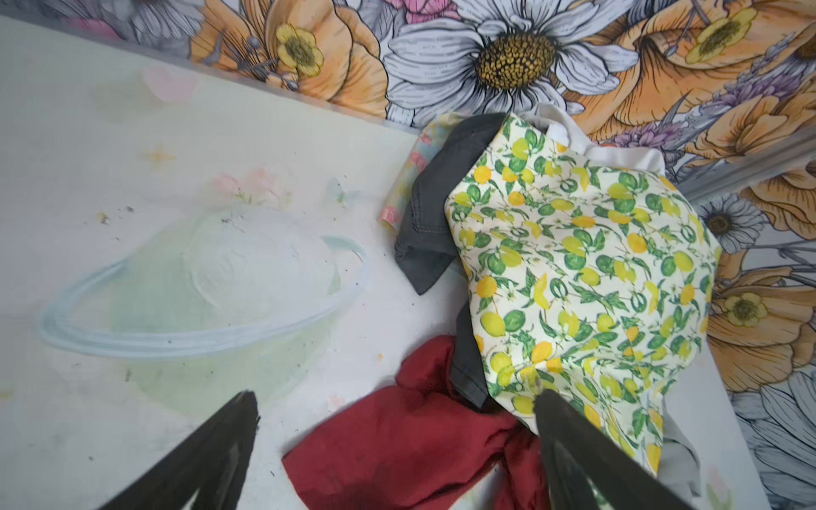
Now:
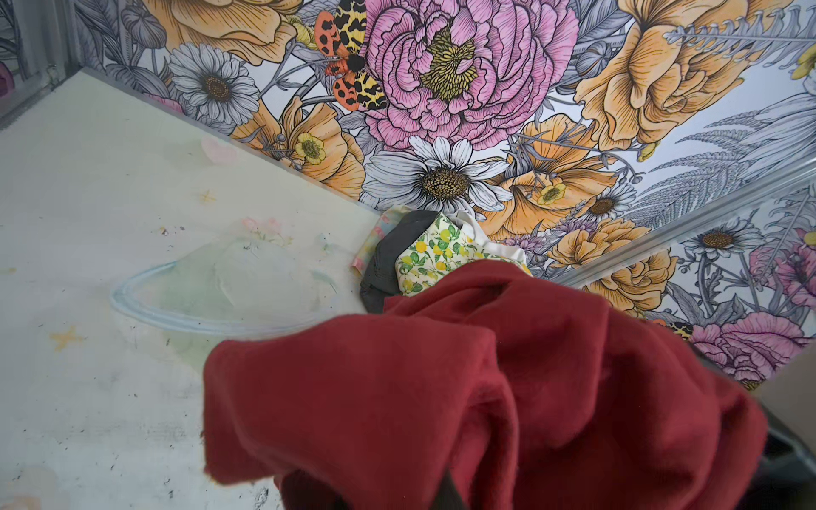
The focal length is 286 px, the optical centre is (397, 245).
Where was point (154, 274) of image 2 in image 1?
[98, 284]
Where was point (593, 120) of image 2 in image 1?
out of view
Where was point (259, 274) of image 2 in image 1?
[248, 255]
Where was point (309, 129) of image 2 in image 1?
[286, 16]
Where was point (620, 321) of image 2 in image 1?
moved
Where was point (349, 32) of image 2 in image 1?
out of view
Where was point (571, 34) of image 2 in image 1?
out of view
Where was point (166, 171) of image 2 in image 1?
[97, 128]
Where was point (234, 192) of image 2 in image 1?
[200, 140]
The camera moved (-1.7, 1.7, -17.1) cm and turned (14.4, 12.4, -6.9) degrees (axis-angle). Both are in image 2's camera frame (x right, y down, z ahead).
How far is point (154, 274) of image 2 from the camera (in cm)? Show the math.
Match in image 1: (98, 284)
Lens distortion: small
Corrected for the turn = (98, 284) rotated by (-14.4, -12.4, 6.9) degrees = (-112, 331)
Disparity in x = -112 - 154 = -266 px
Pixels from centre = -112 - 397 = -509 px
Depth = (focal length · move right - pixels from centre · move ahead) / disparity = (286 · (-1.7) - (-509) · (-17.1)) / (-266) = (-486.2 - 8703.9) / (-266) = -9190.1 / (-266) = 34.5 cm
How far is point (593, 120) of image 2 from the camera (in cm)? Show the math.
Match in image 1: out of view, so can't triangulate
Depth ≈ 53.1 cm
